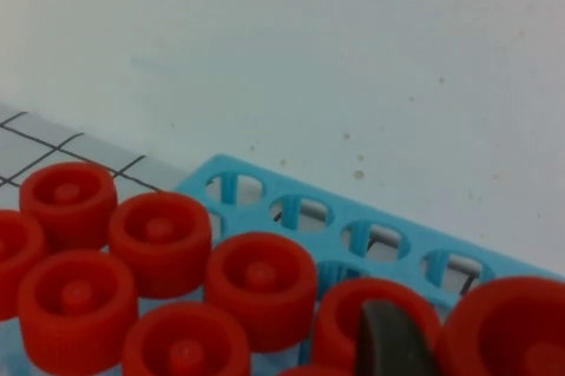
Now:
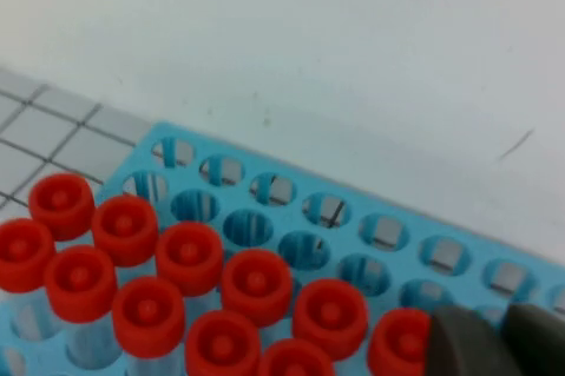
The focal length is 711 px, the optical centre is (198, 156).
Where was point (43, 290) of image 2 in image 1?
[17, 321]
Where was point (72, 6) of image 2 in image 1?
[120, 22]
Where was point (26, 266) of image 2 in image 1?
out of view
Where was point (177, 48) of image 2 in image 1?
[245, 70]
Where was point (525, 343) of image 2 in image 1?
on the gripper
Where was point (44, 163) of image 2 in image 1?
hidden
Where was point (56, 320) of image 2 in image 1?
out of view
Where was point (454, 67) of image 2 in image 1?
out of view
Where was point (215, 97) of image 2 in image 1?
[290, 135]
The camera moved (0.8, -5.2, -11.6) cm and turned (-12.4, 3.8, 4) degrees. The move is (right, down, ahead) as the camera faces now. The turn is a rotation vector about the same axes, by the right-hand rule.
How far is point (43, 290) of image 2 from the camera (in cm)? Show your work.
In image 1: (17, 321)
Lens distortion: small
Without the rotation = (17, 321) rotated by (12.4, -3.8, -4) degrees = (-22, 180)
Shift in y = 180 − 290 = -110 px
Pixels from centre = 180 − 156 = 24 px
Depth = (focal length × move down − pixels from centre × move ahead) / shift = (711 × (-5.2) − 24 × (-11.6)) / (-110) = (-3697.2 − (-278.4)) / (-110) = -3418.8 / (-110) = 31.1 cm
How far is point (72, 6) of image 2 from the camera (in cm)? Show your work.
In image 1: (120, 22)
Lens distortion: small
Without the rotation = (120, 22) rotated by (12.4, -3.8, -4) degrees = (49, -141)
Shift in y = -141 − 6 = -147 px
Pixels from centre = -141 − 156 = -297 px
Depth = (focal length × move down − pixels from centre × move ahead) / shift = (711 × (-5.2) − (-297) × (-11.6)) / (-147) = (-3697.2 − 3445.2) / (-147) = -7142.4 / (-147) = 48.6 cm
